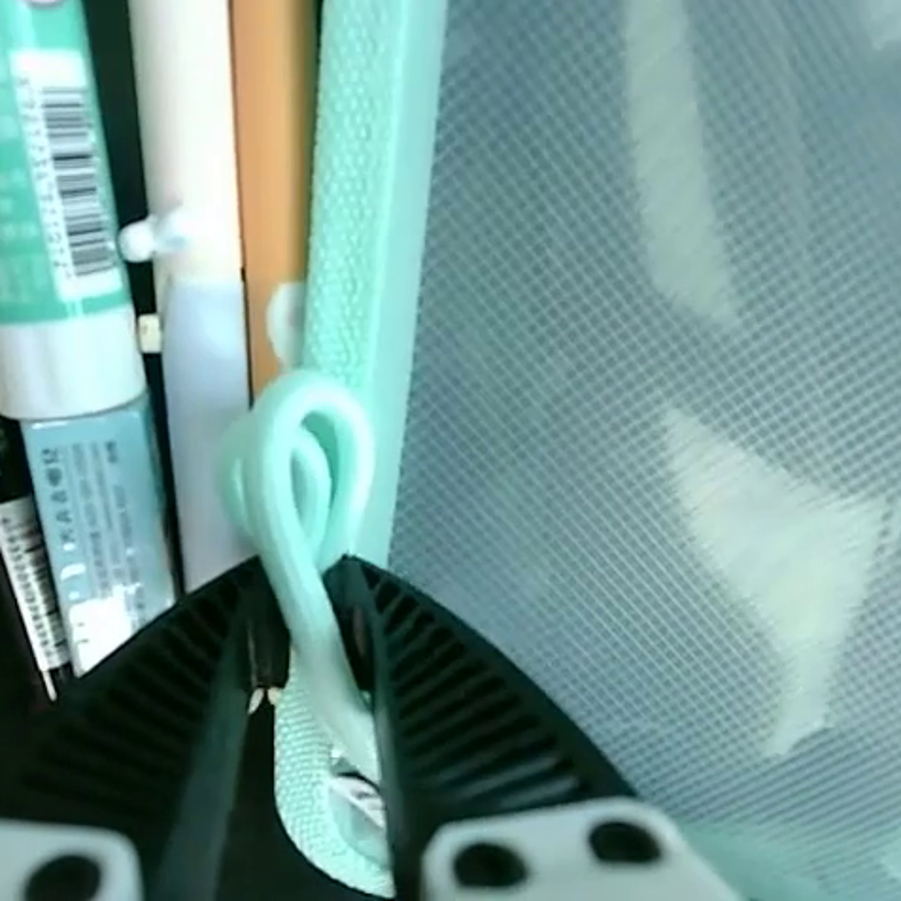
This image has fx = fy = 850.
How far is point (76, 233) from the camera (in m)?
0.125
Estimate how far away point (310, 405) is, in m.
0.130
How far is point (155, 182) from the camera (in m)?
0.128
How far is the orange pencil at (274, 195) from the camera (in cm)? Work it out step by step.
Real size ~ 1.1 cm
Endpoints: (238, 195), (308, 195)
Size in the image = 308 - 238 = 70 px
Distance from the camera = focal length * real size / size in the image = 850 * 1.1 / 70 = 13.4 cm
